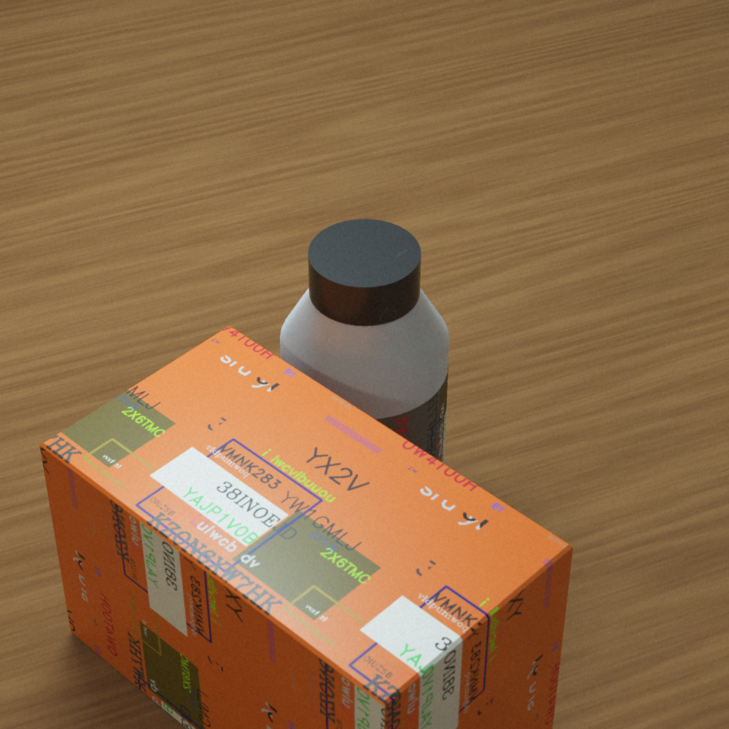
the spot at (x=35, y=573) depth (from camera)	0.504 m.
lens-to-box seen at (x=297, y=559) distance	0.409 m.
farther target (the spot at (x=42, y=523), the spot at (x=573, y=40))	The spot at (x=573, y=40).
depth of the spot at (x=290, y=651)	0.396 m.
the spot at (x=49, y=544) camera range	0.512 m.
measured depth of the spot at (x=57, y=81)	0.706 m.
